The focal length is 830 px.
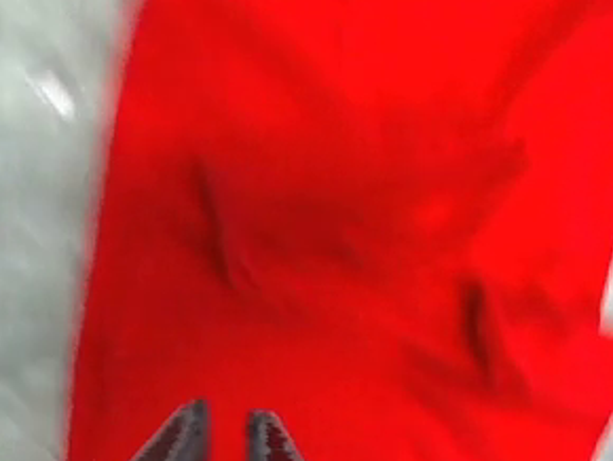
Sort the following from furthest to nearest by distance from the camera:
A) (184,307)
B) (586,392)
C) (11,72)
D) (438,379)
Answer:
(586,392) > (438,379) > (184,307) > (11,72)

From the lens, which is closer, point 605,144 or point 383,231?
point 383,231

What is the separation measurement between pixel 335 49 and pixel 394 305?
86mm

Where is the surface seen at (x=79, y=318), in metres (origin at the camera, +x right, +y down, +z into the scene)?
(-0.065, 0.025, 0.233)

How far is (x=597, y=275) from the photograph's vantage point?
34.9 cm

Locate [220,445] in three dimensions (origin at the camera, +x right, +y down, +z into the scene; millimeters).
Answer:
(-27, 68, 255)

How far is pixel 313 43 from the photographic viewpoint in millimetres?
262

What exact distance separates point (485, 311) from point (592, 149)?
86 mm

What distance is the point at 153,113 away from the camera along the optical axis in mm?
239

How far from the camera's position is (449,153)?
290mm

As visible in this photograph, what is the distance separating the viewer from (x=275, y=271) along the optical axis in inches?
10.12

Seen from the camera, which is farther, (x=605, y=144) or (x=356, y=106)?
(x=605, y=144)

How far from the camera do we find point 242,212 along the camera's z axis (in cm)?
25.2

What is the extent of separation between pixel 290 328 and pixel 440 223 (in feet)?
0.218

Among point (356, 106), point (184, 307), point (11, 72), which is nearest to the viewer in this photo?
point (11, 72)

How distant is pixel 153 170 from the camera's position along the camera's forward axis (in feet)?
0.789

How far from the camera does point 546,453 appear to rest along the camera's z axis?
0.332 meters

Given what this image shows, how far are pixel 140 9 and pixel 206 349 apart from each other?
0.100 metres

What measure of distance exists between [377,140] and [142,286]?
9.1cm

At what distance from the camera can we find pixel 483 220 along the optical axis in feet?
0.987

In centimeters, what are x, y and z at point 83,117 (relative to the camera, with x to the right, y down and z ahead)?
(-6.2, -3.1, 23.1)

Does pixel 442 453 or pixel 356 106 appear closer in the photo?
pixel 356 106

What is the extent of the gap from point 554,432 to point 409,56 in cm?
16.2
